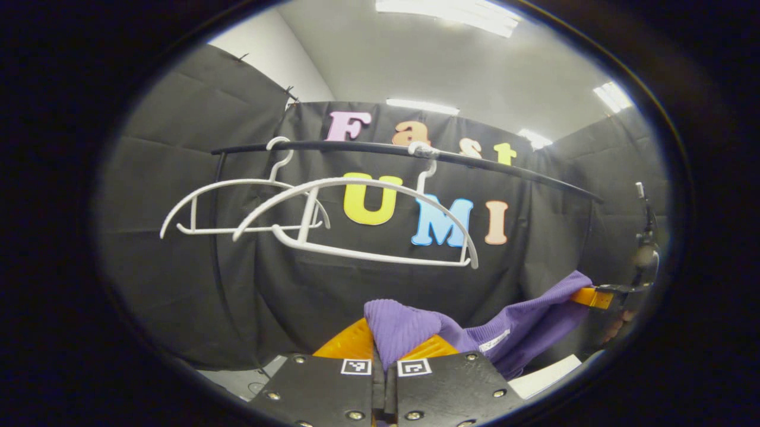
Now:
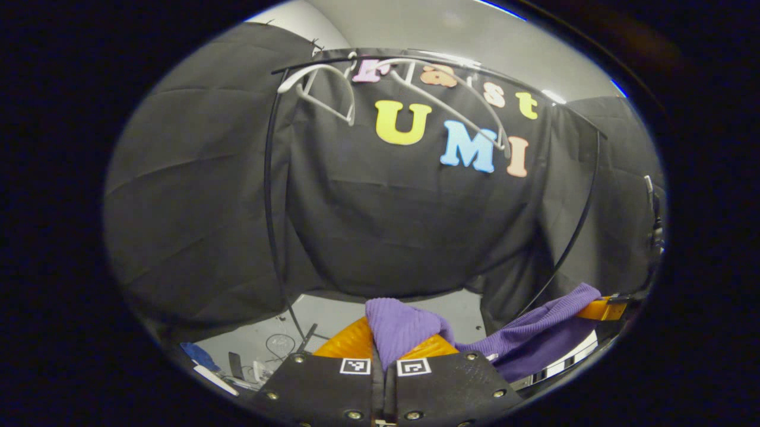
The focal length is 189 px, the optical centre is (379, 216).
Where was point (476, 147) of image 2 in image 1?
[450, 222]
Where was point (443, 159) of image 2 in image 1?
[414, 239]
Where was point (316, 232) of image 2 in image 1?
[286, 308]
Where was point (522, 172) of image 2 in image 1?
[502, 239]
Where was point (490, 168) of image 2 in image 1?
[467, 240]
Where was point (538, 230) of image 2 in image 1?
[520, 294]
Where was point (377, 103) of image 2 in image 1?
[346, 175]
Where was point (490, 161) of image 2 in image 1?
[467, 231]
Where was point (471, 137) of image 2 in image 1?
[446, 210]
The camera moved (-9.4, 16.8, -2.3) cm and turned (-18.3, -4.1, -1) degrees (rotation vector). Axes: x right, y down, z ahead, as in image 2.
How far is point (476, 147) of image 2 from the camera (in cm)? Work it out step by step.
Same point in image 1: (450, 222)
Lens distortion: too large to triangulate
Estimated depth: about 85.7 cm
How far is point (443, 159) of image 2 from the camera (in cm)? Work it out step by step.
Same point in image 1: (414, 239)
Lens distortion: too large to triangulate
Estimated depth: about 90.7 cm
